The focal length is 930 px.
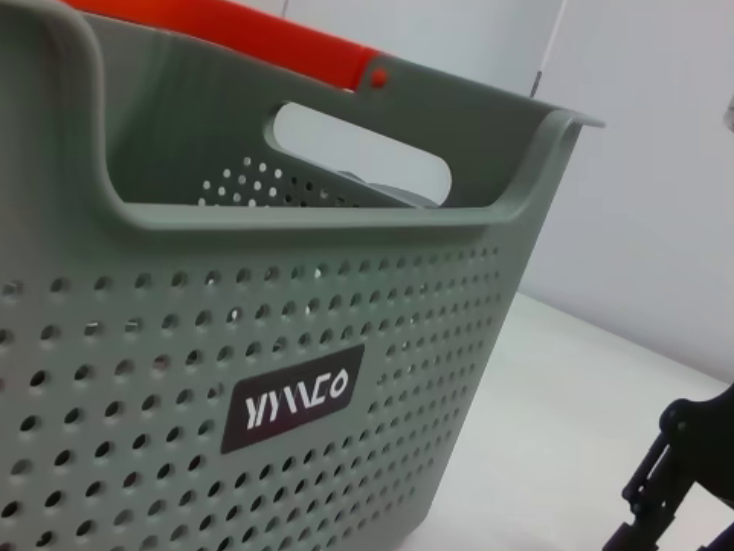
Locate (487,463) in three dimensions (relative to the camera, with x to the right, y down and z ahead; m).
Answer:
(0.066, 0.103, 0.514)

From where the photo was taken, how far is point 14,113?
0.155 m

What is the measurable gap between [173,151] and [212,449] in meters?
0.293

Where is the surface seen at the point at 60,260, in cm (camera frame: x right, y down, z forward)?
(-5.9, -0.3, 17.6)

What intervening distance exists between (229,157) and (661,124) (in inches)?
19.21

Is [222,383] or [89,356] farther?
[222,383]

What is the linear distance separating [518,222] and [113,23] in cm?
24.2

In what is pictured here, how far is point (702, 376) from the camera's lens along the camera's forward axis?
0.816 m

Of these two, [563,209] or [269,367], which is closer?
[269,367]

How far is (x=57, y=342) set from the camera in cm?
18.4

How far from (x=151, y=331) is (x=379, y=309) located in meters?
0.091

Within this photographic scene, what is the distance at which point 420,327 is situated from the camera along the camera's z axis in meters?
0.308

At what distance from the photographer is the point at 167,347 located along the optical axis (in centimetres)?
20.9

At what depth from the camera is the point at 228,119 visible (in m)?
0.490

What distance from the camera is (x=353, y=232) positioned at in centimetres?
24.8

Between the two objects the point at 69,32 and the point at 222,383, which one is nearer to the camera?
the point at 69,32

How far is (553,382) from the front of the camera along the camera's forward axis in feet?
2.235

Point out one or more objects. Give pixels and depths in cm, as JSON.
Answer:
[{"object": "bin", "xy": [151, 370], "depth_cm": 20.8}]
